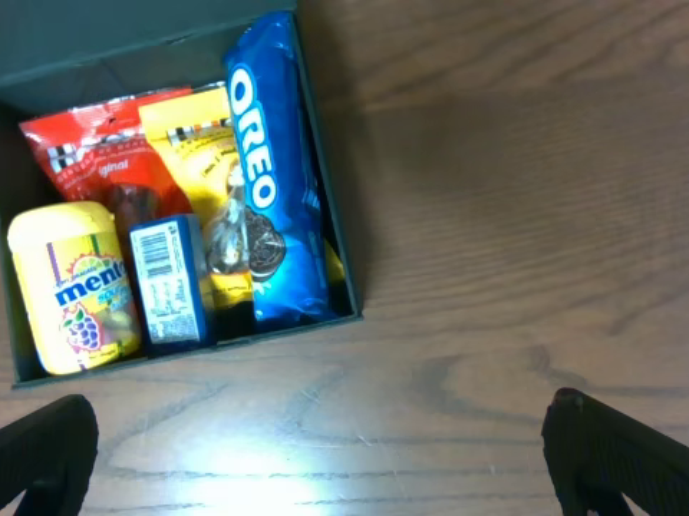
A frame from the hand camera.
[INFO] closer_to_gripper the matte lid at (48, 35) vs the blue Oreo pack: The blue Oreo pack.
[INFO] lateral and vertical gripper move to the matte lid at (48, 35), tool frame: 6.4 inches to the left, 3.0 inches up.
